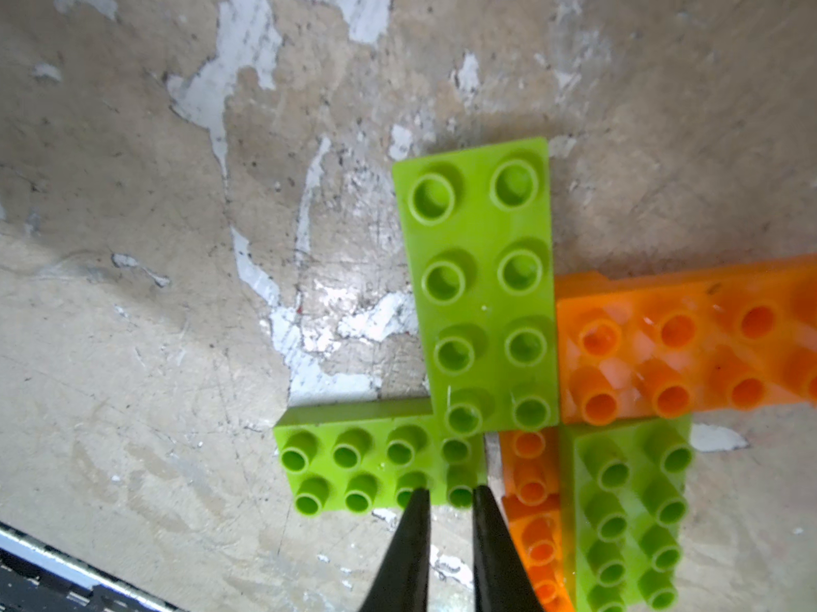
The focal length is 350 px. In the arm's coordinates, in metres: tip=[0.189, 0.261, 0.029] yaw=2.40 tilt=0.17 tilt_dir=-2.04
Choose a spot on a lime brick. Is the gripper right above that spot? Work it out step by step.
Lime brick: at (361, 456)
Spot straight below the gripper: (451, 485)
Error right in the image ≈ -0.026 m
Error up in the image ≈ 0.008 m
Image right, in the arm's axes = (cos(yaw), sin(yaw)) = (cos(2.40), sin(2.40)) = (-0.737, 0.675)
Image up, in the arm's axes = (-sin(yaw), cos(yaw)) = (-0.675, -0.737)
Move = error right × image right + error up × image up = -0.026 × (-0.737, 0.675) + 0.008 × (-0.675, -0.737) = (0.014, -0.023) m
New position = tip + move = (0.189, 0.261) + (0.014, -0.023) = (0.203, 0.238) m
Length of the move = √(0.014² + (-0.023)²) = 0.027 m
Lined up (within 0.02 m)? 0.027 ≥ 0.02, so no
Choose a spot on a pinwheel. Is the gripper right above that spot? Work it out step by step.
Pinwheel: at (491, 279)
Spot straight below the gripper: (451, 485)
Error right in the image ≈ 0.008 m
Error up in the image ≈ 0.059 m
Image right, in the arm's axes = (cos(yaw), sin(yaw)) = (cos(2.40), sin(2.40)) = (-0.737, 0.675)
Image up, in the arm's axes = (-sin(yaw), cos(yaw)) = (-0.675, -0.737)
Move = error right × image right + error up × image up = 0.008 × (-0.737, 0.675) + 0.059 × (-0.675, -0.737) = (-0.046, -0.038) m
New position = tip + move = (0.189, 0.261) + (-0.046, -0.038) = (0.143, 0.223) m
Length of the move = √((-0.046)² + (-0.038)²) = 0.060 m
Lined up (within 0.02 m)? 0.060 ≥ 0.02, so no
